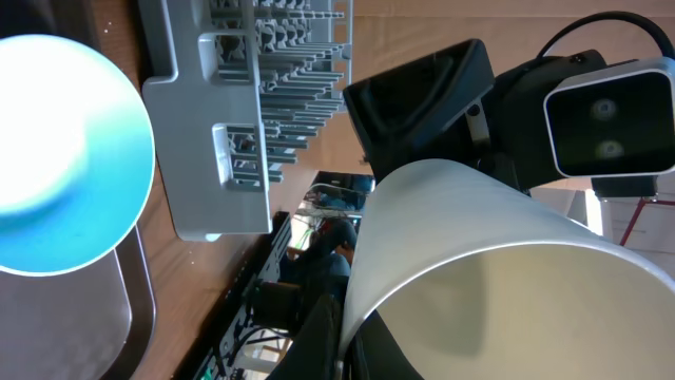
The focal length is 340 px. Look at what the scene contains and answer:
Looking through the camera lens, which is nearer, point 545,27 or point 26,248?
point 26,248

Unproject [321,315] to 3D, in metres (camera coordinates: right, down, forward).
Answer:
(-0.004, 0.029, 0.079)

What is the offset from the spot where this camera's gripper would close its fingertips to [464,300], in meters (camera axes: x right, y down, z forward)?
(0.046, 0.006, 0.029)

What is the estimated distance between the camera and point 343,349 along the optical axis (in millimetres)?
71

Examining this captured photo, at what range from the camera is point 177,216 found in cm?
33.5

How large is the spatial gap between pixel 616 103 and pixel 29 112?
29.9cm

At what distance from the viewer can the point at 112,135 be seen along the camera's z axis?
0.226 metres

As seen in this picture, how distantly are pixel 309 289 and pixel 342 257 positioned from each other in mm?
67

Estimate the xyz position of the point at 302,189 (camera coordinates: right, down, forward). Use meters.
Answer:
(-0.090, -0.003, 0.822)

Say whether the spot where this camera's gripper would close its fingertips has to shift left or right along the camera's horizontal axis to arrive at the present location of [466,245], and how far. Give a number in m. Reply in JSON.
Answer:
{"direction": "right", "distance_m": 0.025}

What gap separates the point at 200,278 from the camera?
1.313 feet

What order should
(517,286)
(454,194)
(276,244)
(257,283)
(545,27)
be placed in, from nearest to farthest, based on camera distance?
(454,194) < (517,286) < (257,283) < (276,244) < (545,27)

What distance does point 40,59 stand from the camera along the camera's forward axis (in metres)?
0.177

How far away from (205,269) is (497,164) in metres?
0.357

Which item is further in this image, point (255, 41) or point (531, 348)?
point (255, 41)

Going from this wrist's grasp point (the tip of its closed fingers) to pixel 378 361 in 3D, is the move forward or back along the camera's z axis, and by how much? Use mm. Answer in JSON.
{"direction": "back", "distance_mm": 36}

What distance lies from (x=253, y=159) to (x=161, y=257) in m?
0.134

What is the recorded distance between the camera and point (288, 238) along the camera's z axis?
0.641m

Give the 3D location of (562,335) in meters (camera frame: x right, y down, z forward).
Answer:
(0.064, 0.042, 0.098)

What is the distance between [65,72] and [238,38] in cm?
12.2

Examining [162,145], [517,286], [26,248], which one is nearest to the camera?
[517,286]

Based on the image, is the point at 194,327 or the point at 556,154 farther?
the point at 194,327

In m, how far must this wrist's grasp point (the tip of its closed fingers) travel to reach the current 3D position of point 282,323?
0.409

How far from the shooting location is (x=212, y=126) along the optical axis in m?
0.288

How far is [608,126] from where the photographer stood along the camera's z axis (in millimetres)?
145

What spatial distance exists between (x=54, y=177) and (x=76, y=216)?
2.8cm

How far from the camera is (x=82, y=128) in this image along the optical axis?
22.4 centimetres
